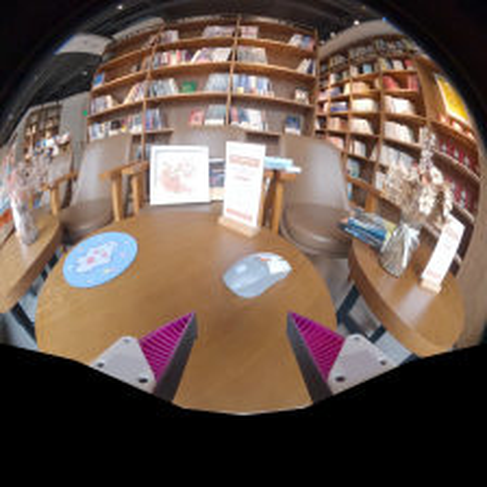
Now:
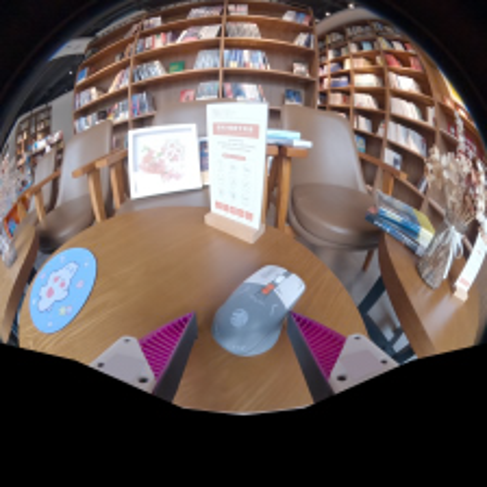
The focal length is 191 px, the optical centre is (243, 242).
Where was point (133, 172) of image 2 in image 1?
[153, 183]
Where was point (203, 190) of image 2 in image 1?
[211, 203]
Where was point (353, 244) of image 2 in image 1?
[331, 250]
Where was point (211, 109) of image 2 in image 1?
[229, 145]
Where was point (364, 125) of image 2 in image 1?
[358, 149]
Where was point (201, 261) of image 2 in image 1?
[217, 244]
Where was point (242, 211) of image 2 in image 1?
[245, 215]
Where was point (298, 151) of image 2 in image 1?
[290, 175]
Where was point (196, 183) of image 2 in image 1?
[205, 198]
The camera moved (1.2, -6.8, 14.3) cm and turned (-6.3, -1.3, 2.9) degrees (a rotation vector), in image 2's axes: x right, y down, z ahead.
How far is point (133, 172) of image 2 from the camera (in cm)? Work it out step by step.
In image 1: (153, 183)
Lens distortion: too large to triangulate
Depth ≈ 60.7 cm
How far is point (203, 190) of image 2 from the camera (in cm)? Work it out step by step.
In image 1: (211, 203)
Lens distortion: small
With the camera's turn undone = (211, 203) rotated by (6.3, 1.3, -2.9) degrees = (212, 182)
Parallax in x = 212 - 203 = 9 px, too small to triangulate
Depth ≈ 69.9 cm
